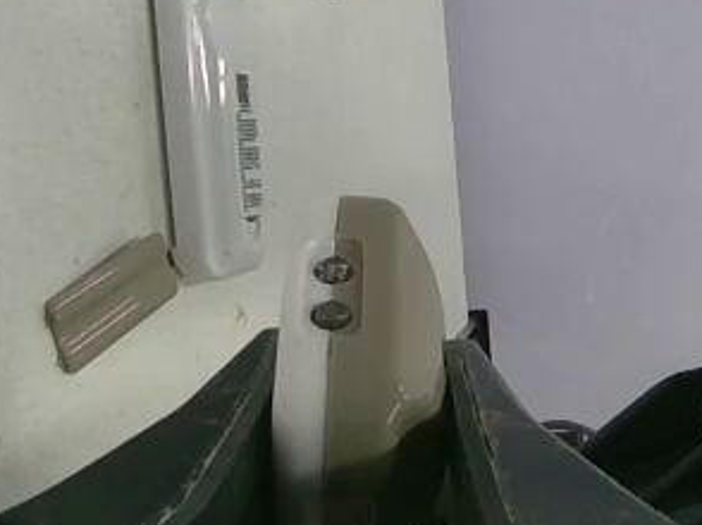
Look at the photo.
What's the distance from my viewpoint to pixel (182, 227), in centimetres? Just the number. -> 33.6
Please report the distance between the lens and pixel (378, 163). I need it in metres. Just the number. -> 0.575
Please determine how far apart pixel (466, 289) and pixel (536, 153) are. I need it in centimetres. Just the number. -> 13.4
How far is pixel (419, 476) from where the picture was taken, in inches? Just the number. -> 4.6
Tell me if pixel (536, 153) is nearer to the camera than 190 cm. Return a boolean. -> true
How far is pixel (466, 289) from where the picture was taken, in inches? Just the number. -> 32.6
